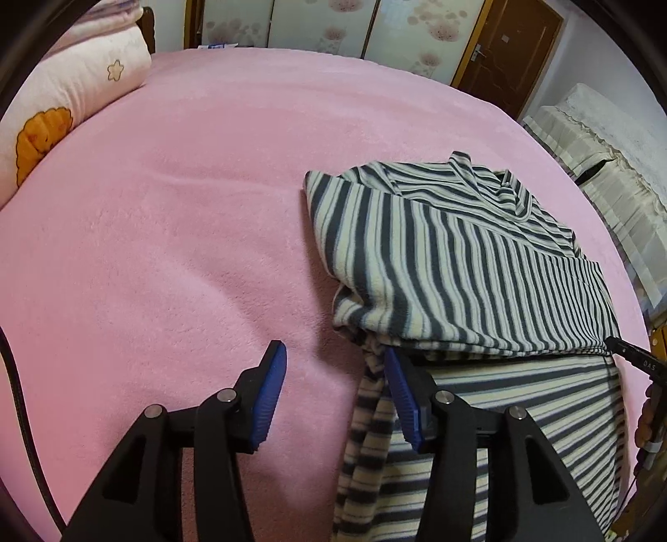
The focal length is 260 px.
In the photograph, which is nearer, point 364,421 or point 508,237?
point 364,421

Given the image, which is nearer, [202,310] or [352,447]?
[352,447]

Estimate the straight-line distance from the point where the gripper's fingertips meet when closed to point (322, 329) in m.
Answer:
0.027

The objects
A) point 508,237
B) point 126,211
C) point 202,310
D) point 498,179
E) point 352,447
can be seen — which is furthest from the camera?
point 498,179

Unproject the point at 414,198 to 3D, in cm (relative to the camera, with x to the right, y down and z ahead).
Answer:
(8.0, -8.2, 23.2)

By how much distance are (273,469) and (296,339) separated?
78mm

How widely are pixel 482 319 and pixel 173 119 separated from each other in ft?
1.529

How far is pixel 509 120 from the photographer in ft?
2.641

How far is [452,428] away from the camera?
0.061m

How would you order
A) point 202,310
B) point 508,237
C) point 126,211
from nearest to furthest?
point 202,310
point 126,211
point 508,237

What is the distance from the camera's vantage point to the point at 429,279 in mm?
173

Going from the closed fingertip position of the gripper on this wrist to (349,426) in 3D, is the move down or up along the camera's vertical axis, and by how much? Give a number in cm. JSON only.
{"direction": "down", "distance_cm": 4.3}

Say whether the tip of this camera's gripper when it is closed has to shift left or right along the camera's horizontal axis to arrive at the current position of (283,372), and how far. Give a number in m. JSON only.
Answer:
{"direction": "left", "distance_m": 0.022}

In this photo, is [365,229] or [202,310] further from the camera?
[365,229]

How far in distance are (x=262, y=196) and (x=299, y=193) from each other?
0.034m

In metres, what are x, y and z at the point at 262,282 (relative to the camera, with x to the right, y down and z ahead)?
(-0.047, 0.000, 0.168)

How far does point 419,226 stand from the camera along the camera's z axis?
20.2cm

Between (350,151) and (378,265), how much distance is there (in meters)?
0.184

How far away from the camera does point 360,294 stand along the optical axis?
15.1 centimetres

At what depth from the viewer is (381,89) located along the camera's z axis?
1.697 feet

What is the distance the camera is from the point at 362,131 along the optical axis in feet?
1.049

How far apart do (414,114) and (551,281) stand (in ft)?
1.359

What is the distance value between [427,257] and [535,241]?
21.3cm

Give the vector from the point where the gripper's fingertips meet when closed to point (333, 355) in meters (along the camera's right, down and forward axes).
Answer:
(0.001, 0.008, 0.016)

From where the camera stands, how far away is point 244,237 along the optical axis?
18.5 cm

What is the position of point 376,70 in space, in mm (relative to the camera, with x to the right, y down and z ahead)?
(175, -833, 743)

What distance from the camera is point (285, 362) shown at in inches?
4.60
